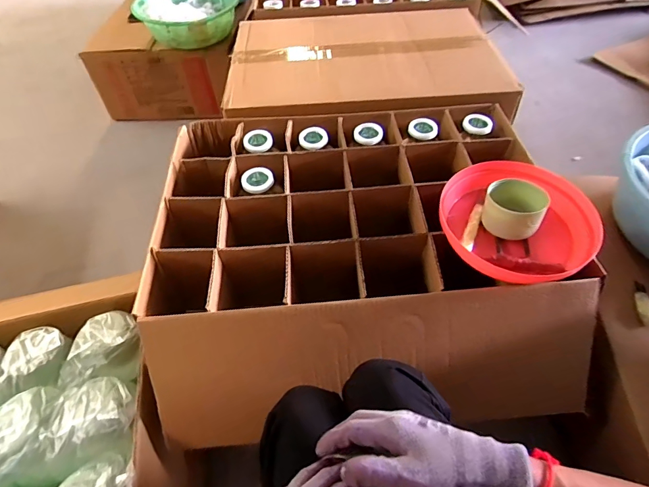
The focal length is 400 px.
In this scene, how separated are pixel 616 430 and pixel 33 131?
2.033 meters

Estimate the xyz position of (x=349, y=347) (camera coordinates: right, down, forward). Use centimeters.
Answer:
(3.8, 15.7, 59.4)

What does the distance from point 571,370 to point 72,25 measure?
2524 mm

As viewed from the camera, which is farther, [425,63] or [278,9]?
[278,9]

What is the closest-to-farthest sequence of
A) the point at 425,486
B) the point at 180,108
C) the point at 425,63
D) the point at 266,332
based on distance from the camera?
the point at 425,486, the point at 266,332, the point at 425,63, the point at 180,108

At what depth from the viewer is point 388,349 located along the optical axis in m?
0.590

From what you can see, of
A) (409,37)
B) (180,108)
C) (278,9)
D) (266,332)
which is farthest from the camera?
(180,108)

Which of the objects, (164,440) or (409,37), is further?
(409,37)

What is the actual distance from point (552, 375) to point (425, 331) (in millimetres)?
277

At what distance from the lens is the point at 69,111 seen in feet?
5.472

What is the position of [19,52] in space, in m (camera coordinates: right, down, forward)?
(-1.417, -0.885, 1.880)

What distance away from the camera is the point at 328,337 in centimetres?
58.9

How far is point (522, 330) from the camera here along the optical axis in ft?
2.097

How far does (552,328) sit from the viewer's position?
657 millimetres

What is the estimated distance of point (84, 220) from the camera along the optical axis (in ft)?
4.059

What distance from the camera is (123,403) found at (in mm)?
619

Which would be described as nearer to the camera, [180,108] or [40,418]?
[40,418]

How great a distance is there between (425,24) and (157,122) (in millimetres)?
1088

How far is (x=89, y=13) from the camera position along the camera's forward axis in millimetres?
2129

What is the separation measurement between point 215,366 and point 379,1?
1244 millimetres

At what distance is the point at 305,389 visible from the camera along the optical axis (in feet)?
1.552

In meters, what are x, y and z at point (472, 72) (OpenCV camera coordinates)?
(0.360, -0.417, 0.972)

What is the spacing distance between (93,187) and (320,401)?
4.101 ft
